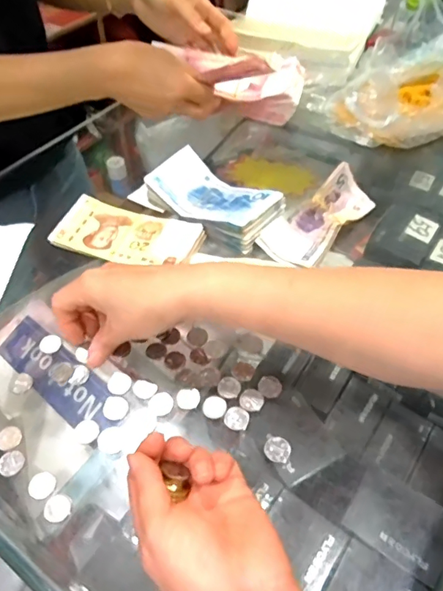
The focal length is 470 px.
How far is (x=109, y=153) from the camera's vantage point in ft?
5.495

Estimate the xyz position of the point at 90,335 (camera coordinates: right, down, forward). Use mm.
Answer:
(-113, 35, 409)

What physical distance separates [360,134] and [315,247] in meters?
0.216

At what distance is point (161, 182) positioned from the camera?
50.9 centimetres

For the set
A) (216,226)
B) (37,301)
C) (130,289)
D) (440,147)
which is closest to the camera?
(130,289)

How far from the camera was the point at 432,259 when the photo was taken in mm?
529

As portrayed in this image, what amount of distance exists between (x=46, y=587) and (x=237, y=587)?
140mm

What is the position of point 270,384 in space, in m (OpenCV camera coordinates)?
(0.040, 0.072, 0.382)

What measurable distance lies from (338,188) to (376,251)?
0.291ft

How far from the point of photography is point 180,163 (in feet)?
1.726

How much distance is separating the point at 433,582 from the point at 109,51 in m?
0.573

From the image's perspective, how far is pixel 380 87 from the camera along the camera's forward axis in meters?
0.550

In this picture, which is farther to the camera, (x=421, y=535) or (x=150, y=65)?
(x=150, y=65)

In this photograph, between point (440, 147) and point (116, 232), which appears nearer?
point (116, 232)

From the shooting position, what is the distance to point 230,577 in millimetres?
242

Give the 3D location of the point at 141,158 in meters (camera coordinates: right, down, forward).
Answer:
(-0.287, -0.491, 1.697)

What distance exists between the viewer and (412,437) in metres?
0.455

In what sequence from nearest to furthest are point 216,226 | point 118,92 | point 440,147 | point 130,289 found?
1. point 130,289
2. point 216,226
3. point 118,92
4. point 440,147

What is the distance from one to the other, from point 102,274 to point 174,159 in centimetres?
21.3

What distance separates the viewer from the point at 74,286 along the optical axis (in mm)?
367

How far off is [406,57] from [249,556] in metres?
0.620

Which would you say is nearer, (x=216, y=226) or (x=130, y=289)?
(x=130, y=289)

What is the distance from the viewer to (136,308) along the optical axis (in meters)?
0.350
